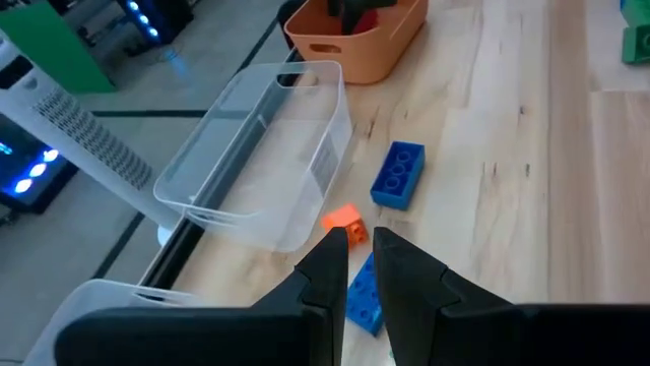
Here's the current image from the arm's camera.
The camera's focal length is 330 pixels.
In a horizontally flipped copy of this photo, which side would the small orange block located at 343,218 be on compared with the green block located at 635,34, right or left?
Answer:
Right
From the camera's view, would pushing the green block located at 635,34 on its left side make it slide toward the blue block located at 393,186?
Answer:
No
